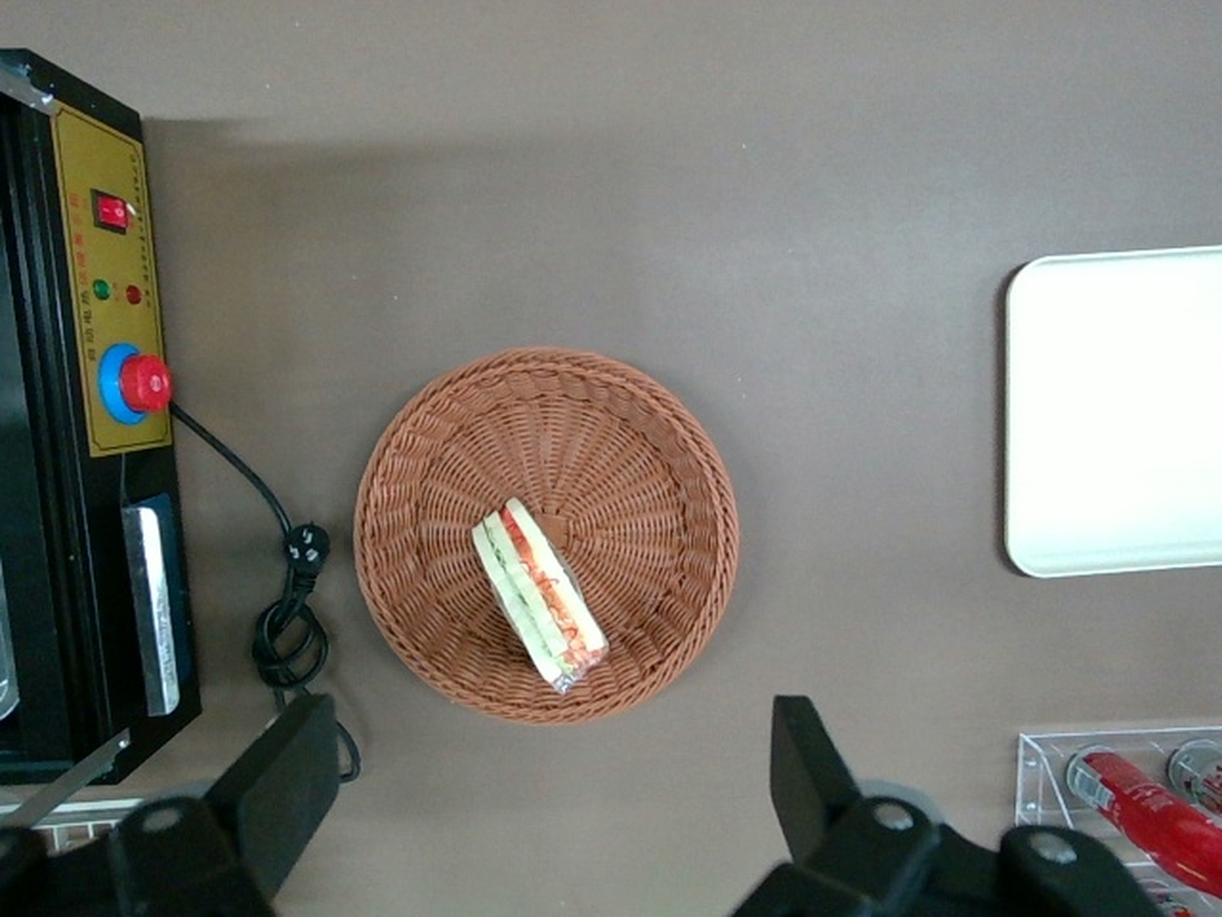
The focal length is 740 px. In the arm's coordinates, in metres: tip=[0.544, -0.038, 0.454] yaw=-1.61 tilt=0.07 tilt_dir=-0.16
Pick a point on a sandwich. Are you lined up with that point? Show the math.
Sandwich: at (541, 595)
Going straight down, the gripper lands at: (593, 480)
Error right in the picture ≈ -0.037 m
Error up in the picture ≈ -0.074 m
Picture right, in the arm's axes = (cos(yaw), sin(yaw)) = (cos(-1.61), sin(-1.61)) = (-0.039, -0.999)
Picture up, in the arm's axes = (-sin(yaw), cos(yaw)) = (0.999, -0.039)
Move = error right × picture right + error up × picture up = -0.037 × (-0.039, -0.999) + (-0.074) × (0.999, -0.039) = (-0.072, 0.040) m
New position = tip + move = (0.544, -0.038) + (-0.072, 0.040) = (0.472, 0.002) m
Length of the move = √((-0.072)² + 0.040²) = 0.082 m
Lined up (within 0.02 m)? 0.082 ≥ 0.02, so no
